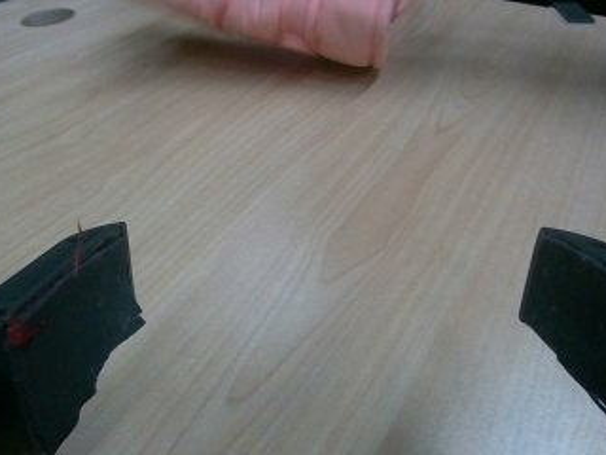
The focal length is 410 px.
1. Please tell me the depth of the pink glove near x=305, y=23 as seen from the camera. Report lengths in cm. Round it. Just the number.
28
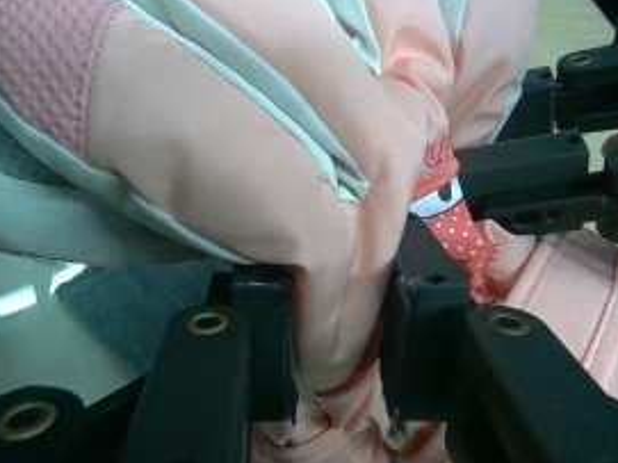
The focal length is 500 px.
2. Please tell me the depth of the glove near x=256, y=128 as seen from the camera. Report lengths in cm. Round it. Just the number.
7
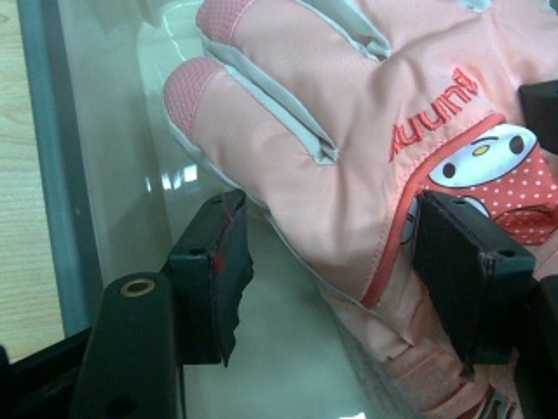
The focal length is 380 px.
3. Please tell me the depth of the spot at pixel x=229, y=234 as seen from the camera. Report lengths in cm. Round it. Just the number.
8
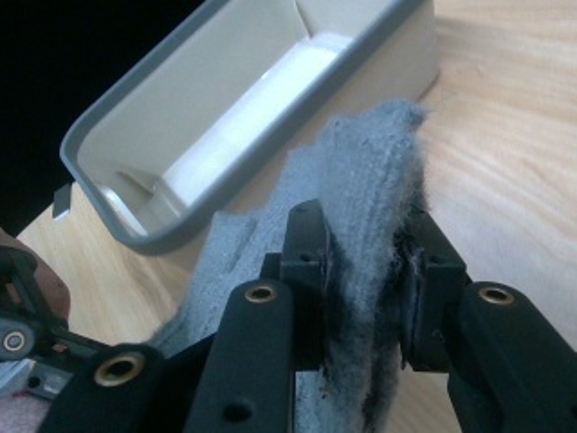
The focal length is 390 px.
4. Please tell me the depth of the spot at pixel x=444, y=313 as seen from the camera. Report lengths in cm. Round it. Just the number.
7
